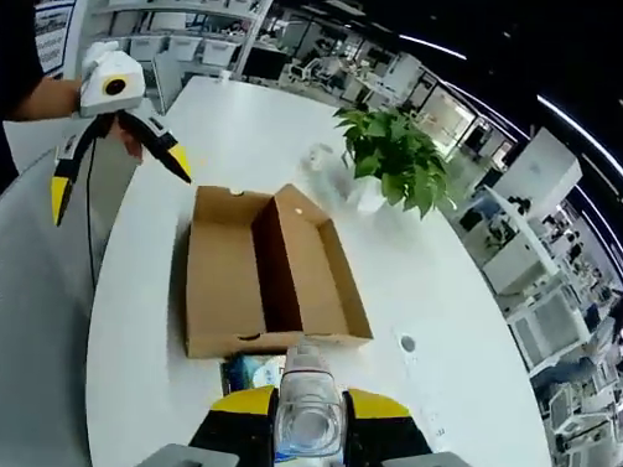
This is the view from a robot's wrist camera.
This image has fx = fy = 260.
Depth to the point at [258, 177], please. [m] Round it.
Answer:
0.70 meters
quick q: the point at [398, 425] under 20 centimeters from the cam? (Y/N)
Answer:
Y
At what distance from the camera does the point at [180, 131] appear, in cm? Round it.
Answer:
73 centimeters
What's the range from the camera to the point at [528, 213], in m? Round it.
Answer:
3.70 meters
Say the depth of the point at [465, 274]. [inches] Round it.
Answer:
33 inches
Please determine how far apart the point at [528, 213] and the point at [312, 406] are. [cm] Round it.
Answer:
548 centimeters
